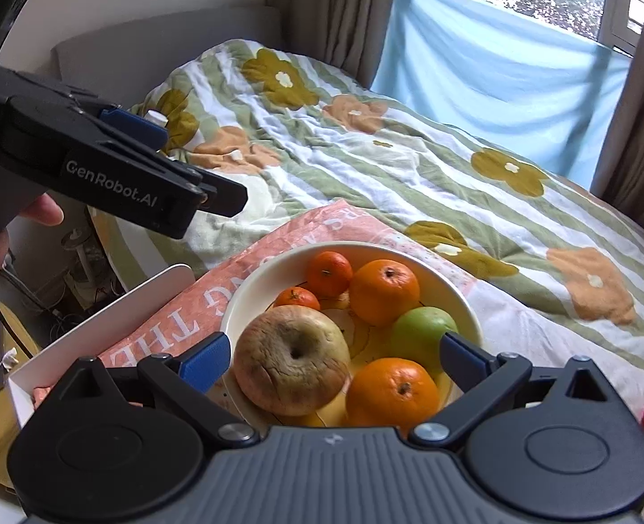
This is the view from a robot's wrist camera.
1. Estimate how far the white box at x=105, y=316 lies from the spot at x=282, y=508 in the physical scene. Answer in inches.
9.7 in
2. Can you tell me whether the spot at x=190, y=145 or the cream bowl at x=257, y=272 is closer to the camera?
The cream bowl at x=257, y=272
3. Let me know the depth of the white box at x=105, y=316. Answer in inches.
8.7 in
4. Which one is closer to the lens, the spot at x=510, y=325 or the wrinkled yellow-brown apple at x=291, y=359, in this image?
The wrinkled yellow-brown apple at x=291, y=359
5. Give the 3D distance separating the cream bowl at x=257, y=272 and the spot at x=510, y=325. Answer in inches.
9.5 in
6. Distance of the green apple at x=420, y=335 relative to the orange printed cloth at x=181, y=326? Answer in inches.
7.4 in
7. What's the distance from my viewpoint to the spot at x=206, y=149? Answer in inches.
33.1 in
